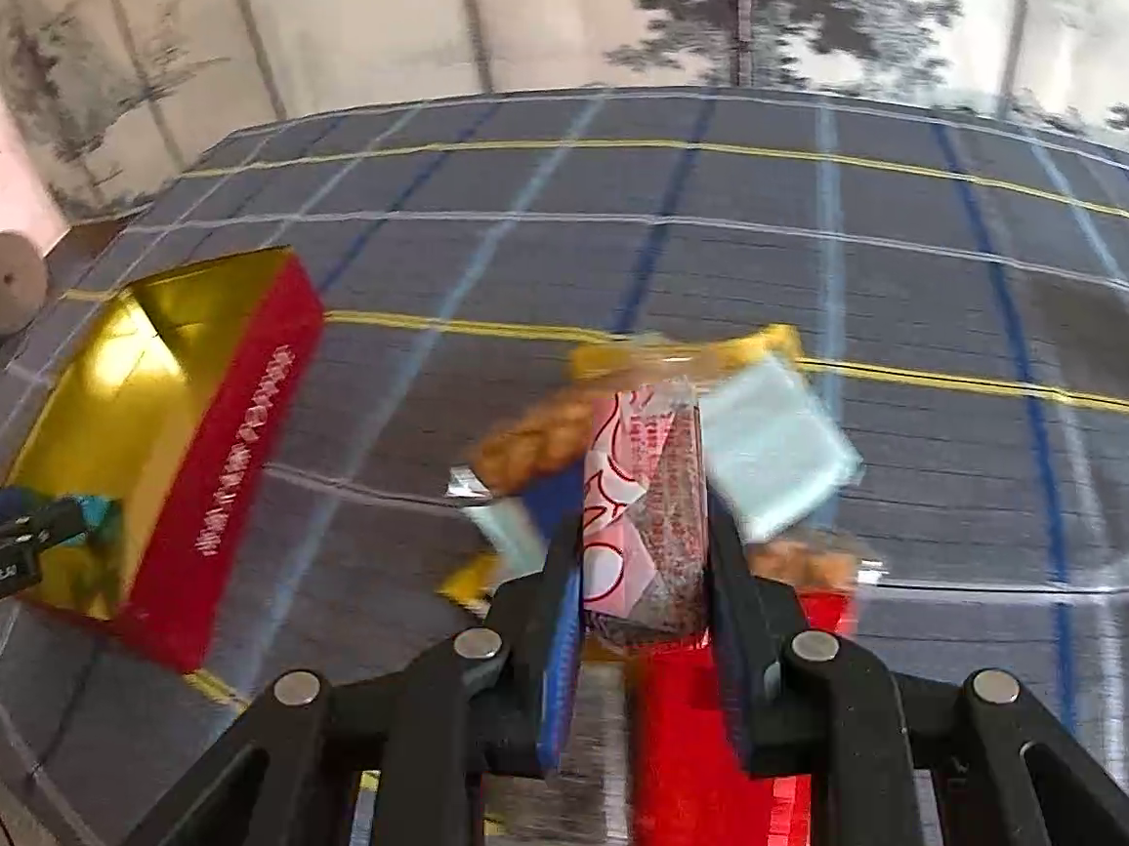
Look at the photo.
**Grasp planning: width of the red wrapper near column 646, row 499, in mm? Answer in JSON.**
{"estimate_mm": 22}

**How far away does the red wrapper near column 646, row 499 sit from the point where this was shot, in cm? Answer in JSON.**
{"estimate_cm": 10.7}

